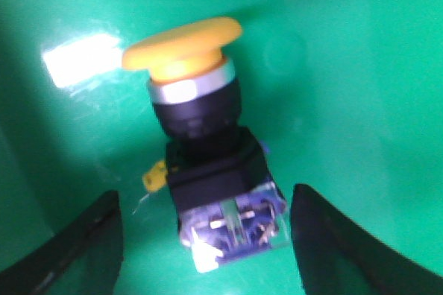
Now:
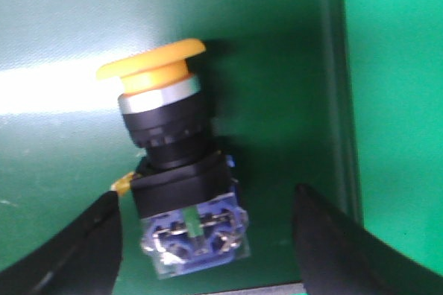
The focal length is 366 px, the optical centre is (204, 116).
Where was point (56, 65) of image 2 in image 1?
out of view
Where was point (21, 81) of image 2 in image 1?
out of view
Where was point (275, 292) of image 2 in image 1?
out of view
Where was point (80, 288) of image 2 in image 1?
on the gripper
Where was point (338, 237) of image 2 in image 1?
on the gripper
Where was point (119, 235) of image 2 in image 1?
on the gripper
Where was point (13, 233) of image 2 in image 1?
out of view
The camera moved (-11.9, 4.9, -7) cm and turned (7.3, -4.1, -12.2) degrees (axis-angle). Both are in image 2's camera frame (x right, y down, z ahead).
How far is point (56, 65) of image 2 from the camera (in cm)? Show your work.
Match in image 1: out of view, so can't triangulate
Depth by eye ~ 14.0 cm
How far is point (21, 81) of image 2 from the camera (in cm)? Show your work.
Match in image 1: out of view, so can't triangulate
Depth by eye ~ 14.0 cm
